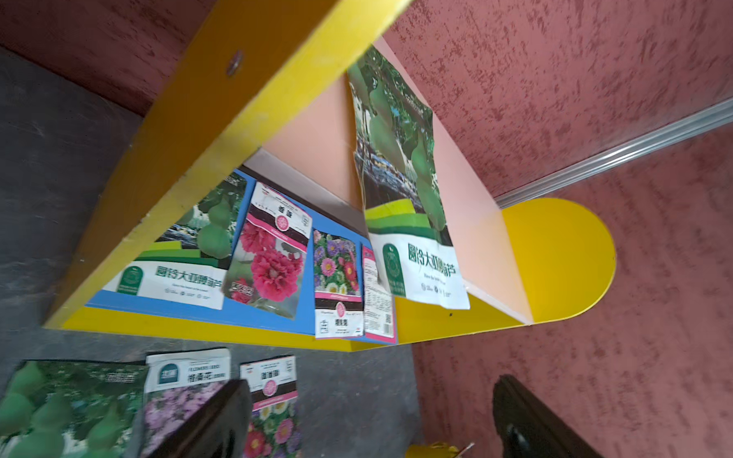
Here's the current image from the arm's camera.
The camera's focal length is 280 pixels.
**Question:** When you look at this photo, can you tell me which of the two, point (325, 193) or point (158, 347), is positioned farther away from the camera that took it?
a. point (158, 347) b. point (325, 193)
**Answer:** a

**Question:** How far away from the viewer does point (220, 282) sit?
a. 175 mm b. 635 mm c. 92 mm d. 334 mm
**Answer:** d

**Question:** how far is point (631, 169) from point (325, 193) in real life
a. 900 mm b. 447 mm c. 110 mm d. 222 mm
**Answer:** a

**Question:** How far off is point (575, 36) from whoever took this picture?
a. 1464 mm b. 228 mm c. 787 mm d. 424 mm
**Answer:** d

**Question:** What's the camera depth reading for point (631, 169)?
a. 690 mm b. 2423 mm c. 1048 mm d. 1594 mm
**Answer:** a

